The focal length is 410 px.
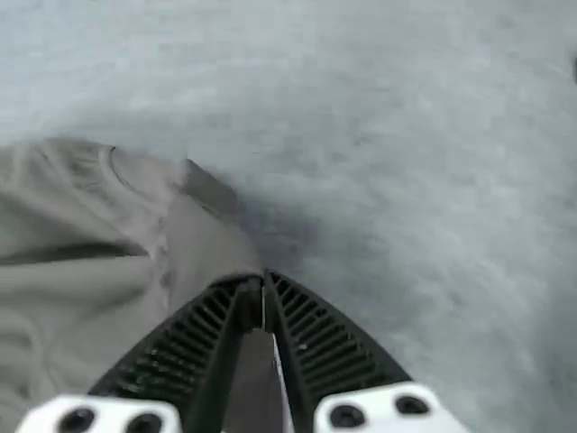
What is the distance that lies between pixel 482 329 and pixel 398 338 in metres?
0.06

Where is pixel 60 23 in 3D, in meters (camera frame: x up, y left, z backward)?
(0.140, 0.161, -0.306)

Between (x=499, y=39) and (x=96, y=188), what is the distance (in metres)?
0.30

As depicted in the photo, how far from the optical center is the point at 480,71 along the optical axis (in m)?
0.29

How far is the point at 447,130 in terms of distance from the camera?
0.946ft

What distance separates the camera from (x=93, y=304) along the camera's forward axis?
260mm

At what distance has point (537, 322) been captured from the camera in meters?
0.27

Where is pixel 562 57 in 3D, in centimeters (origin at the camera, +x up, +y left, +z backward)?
(11.1, -20.4, -29.3)

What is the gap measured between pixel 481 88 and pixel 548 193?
85 millimetres

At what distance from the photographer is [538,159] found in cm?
28.4

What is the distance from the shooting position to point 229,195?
0.918 feet

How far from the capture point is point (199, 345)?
0.09m

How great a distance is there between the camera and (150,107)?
0.972ft

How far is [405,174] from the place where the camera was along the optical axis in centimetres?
28.5

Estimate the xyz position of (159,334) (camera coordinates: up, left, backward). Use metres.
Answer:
(-0.029, 0.028, -0.096)

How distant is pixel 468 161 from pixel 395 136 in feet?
0.17

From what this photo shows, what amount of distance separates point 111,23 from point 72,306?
0.670 ft

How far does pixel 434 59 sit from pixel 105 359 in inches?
11.80
